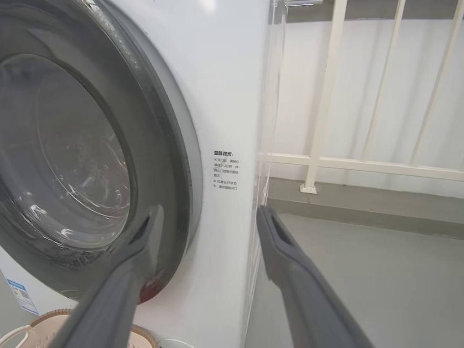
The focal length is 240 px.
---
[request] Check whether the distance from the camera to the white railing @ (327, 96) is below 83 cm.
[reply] No.
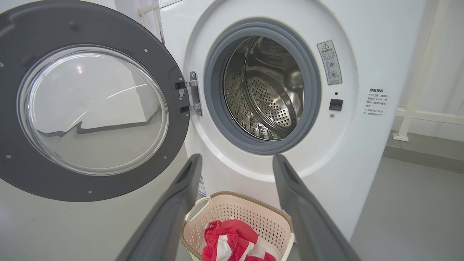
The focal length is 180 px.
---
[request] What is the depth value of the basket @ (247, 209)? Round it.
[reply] 62 cm.
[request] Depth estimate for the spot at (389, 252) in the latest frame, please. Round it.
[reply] 54 cm.
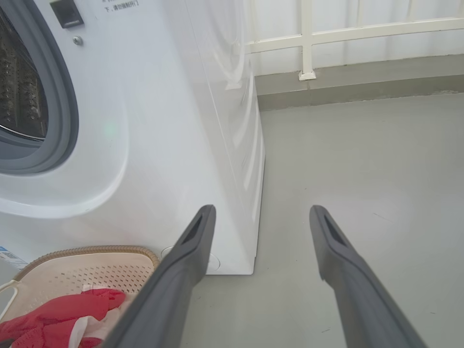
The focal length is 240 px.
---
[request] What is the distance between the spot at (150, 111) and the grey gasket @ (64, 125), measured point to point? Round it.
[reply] 13 cm.
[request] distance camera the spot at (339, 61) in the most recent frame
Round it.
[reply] 116 cm.
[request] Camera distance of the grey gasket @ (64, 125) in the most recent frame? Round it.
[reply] 31 cm.
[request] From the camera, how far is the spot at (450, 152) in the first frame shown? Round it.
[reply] 117 cm.
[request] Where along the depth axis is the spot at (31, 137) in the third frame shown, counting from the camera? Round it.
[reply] 44 cm.
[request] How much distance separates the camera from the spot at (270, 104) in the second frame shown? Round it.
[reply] 85 cm.
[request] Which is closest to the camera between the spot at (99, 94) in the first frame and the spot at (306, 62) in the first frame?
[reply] The spot at (99, 94) in the first frame.
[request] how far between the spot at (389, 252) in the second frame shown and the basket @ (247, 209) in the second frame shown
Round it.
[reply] 47 cm.
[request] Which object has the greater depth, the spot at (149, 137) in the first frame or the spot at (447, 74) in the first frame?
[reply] The spot at (447, 74) in the first frame.
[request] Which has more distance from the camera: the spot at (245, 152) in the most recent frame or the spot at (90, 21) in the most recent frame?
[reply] The spot at (245, 152) in the most recent frame.
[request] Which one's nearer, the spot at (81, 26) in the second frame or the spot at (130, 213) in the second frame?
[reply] The spot at (81, 26) in the second frame.
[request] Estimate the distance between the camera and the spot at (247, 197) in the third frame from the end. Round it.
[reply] 29 cm.
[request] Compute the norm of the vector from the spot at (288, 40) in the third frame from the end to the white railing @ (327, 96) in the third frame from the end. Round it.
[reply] 31 cm.
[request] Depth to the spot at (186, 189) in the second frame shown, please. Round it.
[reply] 8 cm.
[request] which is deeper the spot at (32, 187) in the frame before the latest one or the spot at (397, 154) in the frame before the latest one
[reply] The spot at (397, 154) in the frame before the latest one.
